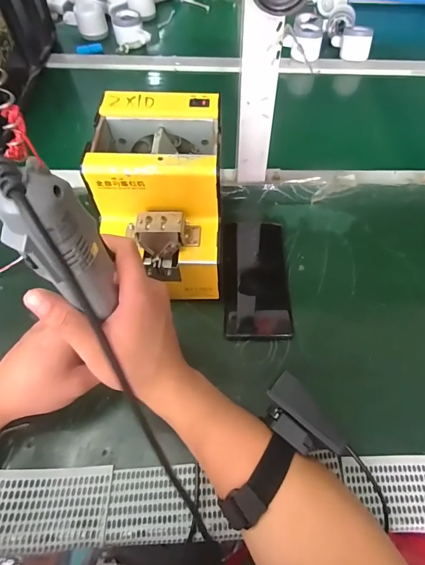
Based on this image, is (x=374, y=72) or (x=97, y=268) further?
(x=374, y=72)

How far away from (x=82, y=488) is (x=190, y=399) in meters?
0.136

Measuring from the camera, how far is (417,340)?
38.9 centimetres

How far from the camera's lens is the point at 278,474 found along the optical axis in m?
0.266

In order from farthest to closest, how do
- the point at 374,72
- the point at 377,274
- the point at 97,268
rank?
the point at 374,72
the point at 377,274
the point at 97,268

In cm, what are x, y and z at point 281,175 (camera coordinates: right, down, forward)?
(10.4, -15.9, 53.1)

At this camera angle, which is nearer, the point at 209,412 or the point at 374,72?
the point at 209,412

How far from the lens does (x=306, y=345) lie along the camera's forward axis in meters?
0.386

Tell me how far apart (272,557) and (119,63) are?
33.29 inches

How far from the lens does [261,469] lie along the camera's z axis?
26.8 centimetres

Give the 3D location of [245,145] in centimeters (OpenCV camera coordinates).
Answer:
(4.4, -17.6, 46.3)

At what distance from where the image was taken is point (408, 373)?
1.228ft

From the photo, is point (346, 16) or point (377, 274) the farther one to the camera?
point (346, 16)

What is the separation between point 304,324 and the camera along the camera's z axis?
39.8 centimetres

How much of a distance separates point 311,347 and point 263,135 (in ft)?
0.868

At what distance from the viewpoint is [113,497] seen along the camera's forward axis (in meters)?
0.324

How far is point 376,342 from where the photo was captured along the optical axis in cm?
38.9

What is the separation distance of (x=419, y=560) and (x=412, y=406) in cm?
68.6

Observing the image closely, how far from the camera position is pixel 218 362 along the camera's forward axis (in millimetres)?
380

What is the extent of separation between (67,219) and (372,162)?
838 mm

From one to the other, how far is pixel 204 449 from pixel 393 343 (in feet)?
0.784

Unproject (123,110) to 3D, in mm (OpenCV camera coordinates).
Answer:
(-90, -179, 387)

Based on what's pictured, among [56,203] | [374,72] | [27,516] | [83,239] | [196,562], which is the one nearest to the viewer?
[56,203]
